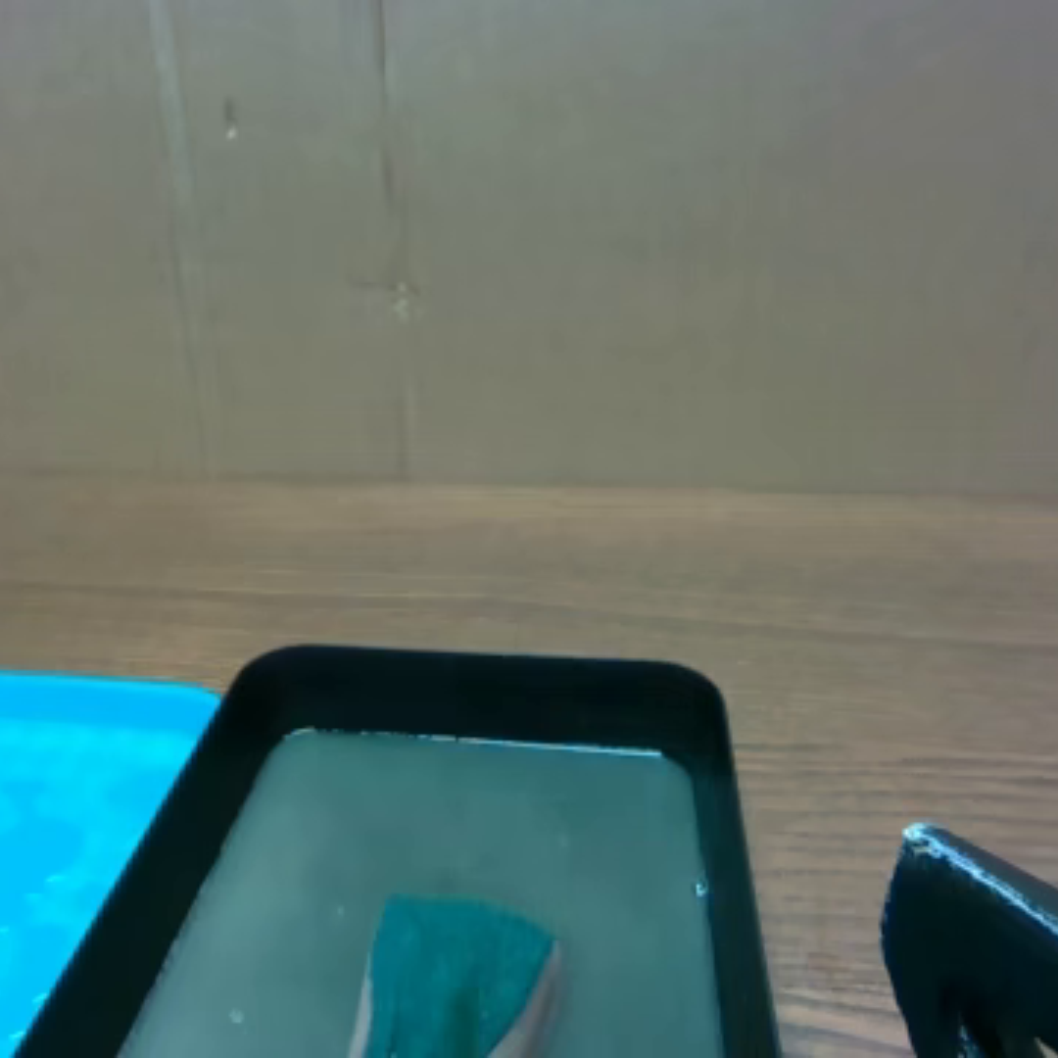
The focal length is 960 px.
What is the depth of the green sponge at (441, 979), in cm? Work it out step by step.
Physical size: about 5.5 cm
Edge pixels: (366, 976), (557, 986)
Size in the image = sqrt((557 - 366)^2 + (986 - 976)^2) = 191 px
Distance from the camera = focal length * physical size / size in the image = 960 * 5.5 / 191 = 27.6 cm
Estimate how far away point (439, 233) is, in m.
0.583
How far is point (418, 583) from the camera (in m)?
0.522
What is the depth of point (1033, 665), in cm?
42.2
